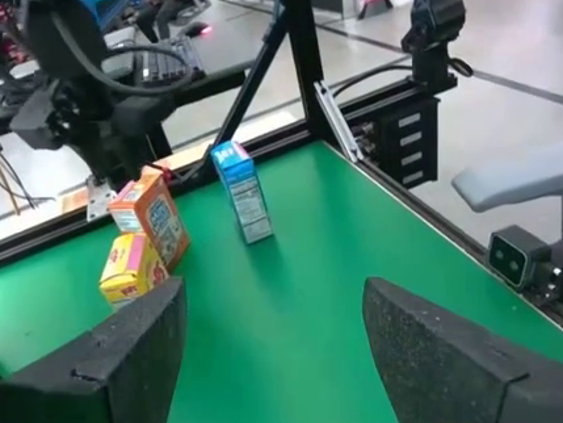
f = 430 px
Prompt: what depth is the spot at pixel (332, 150) at
Answer in cm.
Response: about 75.1 cm

Prompt: I'm checking: the spot at pixel (148, 262) further than 93 cm from the camera? Write 1 for yes and 0 for no.
Response: 0

Prompt: Measure the straight-line distance from the spot at pixel (537, 62) to the spot at pixel (467, 114). Answer in cm.
Response: about 74.8 cm

Prompt: How far apart, point to point, are the spot at pixel (148, 262) and the spot at pixel (311, 300)? Answer in cm.
Response: about 18.8 cm

Prompt: what is distance of the spot at pixel (537, 62) to the camera
Answer in cm.
Response: about 286.1 cm

Prompt: How far from the camera would you say the spot at pixel (314, 46) is? Answer in cm.
Response: about 70.4 cm

